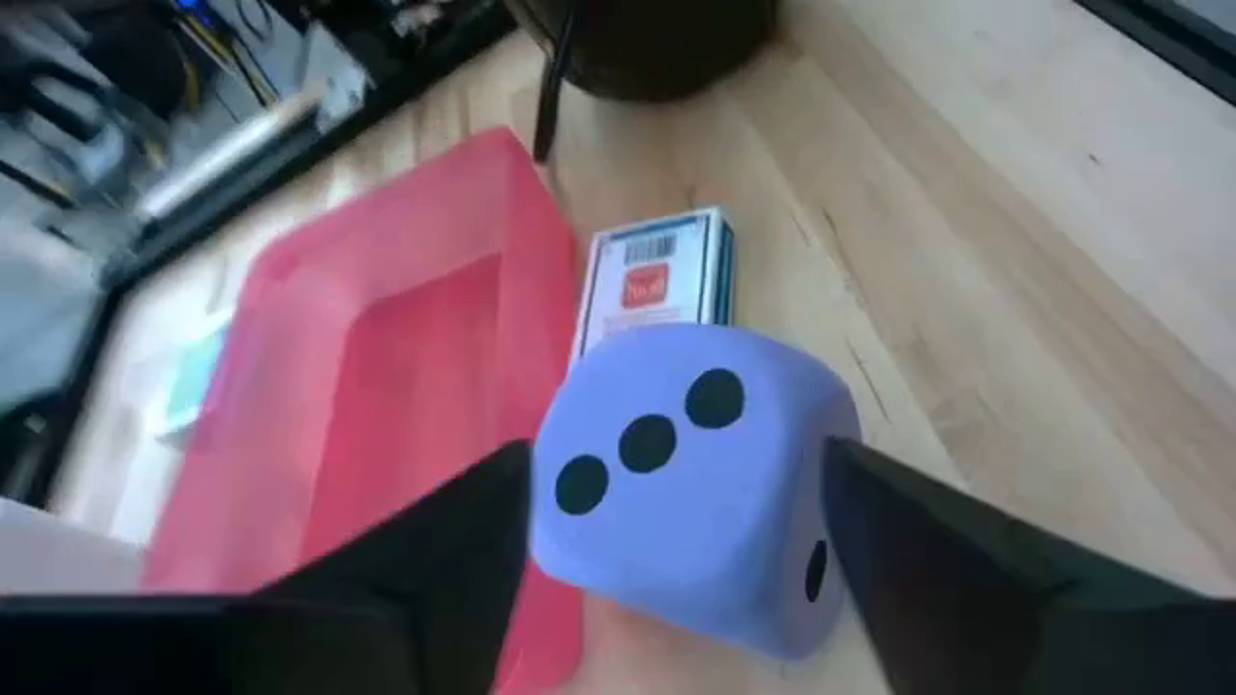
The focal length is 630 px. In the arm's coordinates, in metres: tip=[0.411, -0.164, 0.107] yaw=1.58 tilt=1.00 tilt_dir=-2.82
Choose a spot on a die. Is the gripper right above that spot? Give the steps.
Die: pixel (686, 493)
Going straight down, the gripper lands at: (753, 531)
Offset right in the image ≈ -0.016 m
Offset up in the image ≈ 0.012 m
Image right, in the arm's axes = (cos(yaw), sin(yaw)) = (cos(1.58), sin(1.58)) = (-0.009, 1.000)
Image up, in the arm's axes = (-sin(yaw), cos(yaw)) = (-1.000, -0.009)
Move = offset right × image right + offset up × image up = -0.016 × (-0.009, 1.000) + 0.012 × (-1.000, -0.009) = (-0.012, -0.016) m
Goal = tip + move = (0.411, -0.164) + (-0.012, -0.016) = (0.399, -0.180) m
Distance to move = √((-0.012)² + (-0.016)²) = 0.02000 m
Lined up (within 0.02 m)? 0.02000 ≥ 0.02, so no
